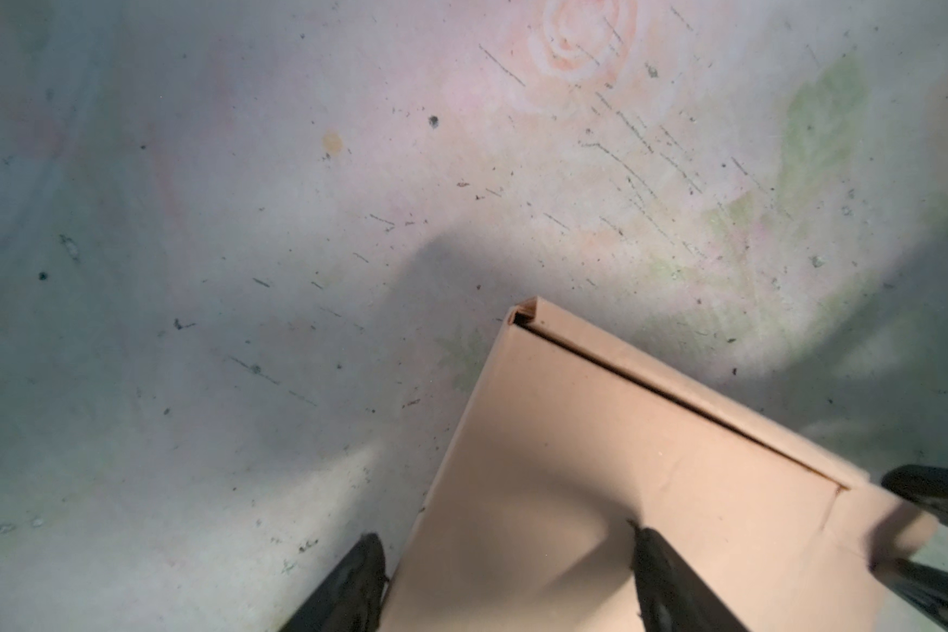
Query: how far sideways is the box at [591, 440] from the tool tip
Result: Right 1.9 cm
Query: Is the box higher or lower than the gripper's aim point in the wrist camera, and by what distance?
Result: Up 2.7 cm
